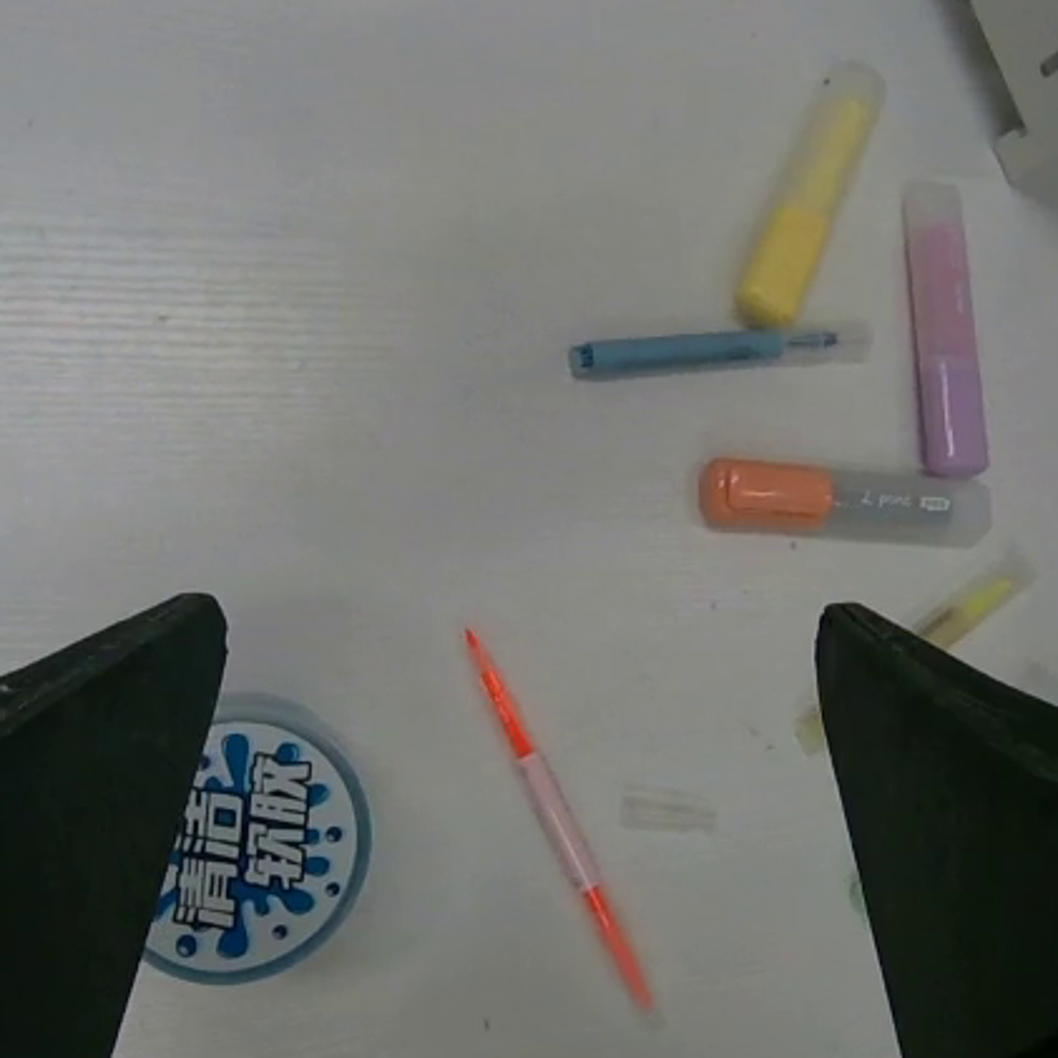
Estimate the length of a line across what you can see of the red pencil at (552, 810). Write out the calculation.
Actual size ~ 13.9 cm
Endpoints: (465, 636), (652, 1009)
Size in pixels = sqrt((652 - 465)**2 + (1009 - 636)**2) = 417 px
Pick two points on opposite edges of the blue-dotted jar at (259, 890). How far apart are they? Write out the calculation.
Actual size ~ 5.9 cm
Endpoints: (232, 980), (308, 733)
Size in pixels = sqrt((308 - 232)**2 + (980 - 733)**2) = 258 px
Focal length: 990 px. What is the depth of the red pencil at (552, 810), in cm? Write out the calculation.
Distance = focal length * actual size / size in pixels = 990 * 13.9 / 417 = 33.0 cm
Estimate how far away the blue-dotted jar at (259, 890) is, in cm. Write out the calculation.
Distance = focal length * actual size / size in pixels = 990 * 5.9 / 258 = 22.6 cm
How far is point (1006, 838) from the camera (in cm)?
8.7
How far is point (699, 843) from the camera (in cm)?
33.6
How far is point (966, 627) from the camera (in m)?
0.370
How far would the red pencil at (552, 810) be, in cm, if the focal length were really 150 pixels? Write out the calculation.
Distance = focal length * actual size / size in pixels = 150 * 13.9 / 417 = 5.0 cm
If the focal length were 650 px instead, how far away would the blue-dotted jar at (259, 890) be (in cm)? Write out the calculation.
Distance = focal length * actual size / size in pixels = 650 * 5.9 / 258 = 14.9 cm
